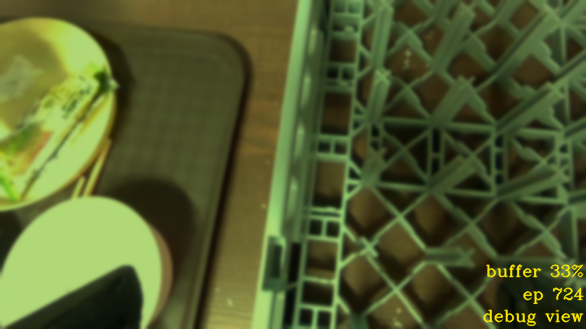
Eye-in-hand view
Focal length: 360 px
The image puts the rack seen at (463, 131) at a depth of 29.3 centimetres.
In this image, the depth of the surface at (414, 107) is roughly 30.3 centimetres.
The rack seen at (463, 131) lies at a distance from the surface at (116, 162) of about 30.4 centimetres.
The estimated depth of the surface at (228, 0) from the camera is 36.4 centimetres.
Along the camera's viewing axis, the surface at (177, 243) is 31.0 centimetres out.
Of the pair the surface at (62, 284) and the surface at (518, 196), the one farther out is the surface at (62, 284).
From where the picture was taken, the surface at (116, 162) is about 33.5 centimetres away.
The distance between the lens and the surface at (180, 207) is 31.7 centimetres.
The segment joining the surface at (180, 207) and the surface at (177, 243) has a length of 3.0 centimetres.
